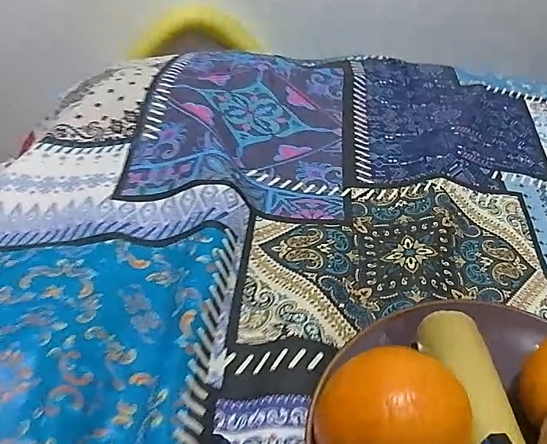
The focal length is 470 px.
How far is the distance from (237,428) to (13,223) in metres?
0.256

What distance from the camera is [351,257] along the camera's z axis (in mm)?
330

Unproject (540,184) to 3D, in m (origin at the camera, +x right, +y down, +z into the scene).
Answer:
(0.255, -0.047, 0.406)

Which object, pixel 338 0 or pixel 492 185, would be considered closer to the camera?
pixel 492 185

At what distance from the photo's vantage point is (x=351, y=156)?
1.415 feet

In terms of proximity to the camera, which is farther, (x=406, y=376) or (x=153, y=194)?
(x=153, y=194)

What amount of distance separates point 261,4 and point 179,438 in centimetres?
115.7

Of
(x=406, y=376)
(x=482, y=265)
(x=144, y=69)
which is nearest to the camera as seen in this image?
(x=406, y=376)

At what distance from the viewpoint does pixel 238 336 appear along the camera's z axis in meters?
0.266

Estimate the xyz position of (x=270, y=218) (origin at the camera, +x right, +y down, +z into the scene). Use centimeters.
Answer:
(-0.2, -0.3, 35.8)

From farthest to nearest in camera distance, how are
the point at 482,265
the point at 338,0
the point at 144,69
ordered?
the point at 338,0 → the point at 144,69 → the point at 482,265

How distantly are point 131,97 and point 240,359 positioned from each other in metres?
0.295

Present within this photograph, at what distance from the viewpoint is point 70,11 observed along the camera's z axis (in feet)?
3.472

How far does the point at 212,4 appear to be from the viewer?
1.126 meters

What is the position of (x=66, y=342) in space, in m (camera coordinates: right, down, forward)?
(-0.114, 0.058, 0.231)

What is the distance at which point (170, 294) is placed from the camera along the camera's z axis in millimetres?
284

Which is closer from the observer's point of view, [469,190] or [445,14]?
[469,190]

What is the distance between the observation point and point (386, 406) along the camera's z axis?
6.27 inches

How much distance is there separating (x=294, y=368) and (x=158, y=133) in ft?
0.822

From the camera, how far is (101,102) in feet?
1.420

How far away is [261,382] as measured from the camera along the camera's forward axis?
238 millimetres

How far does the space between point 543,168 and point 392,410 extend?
37.4 cm

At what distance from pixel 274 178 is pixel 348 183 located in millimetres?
64
